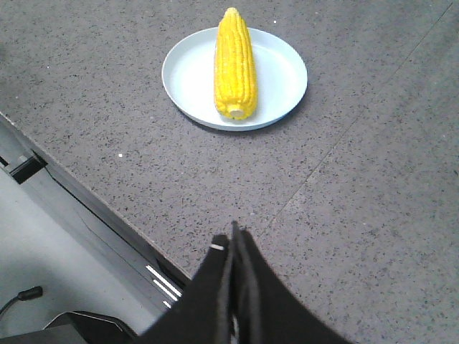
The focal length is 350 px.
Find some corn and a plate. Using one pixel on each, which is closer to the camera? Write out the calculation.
Corn: at (234, 74), depth ≈ 40.5 cm
Plate: at (187, 74), depth ≈ 46.7 cm
Compare the depths: 40.5 < 46.7
Answer: corn
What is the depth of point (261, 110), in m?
0.435
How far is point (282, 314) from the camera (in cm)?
7.0
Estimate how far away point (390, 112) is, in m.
0.448
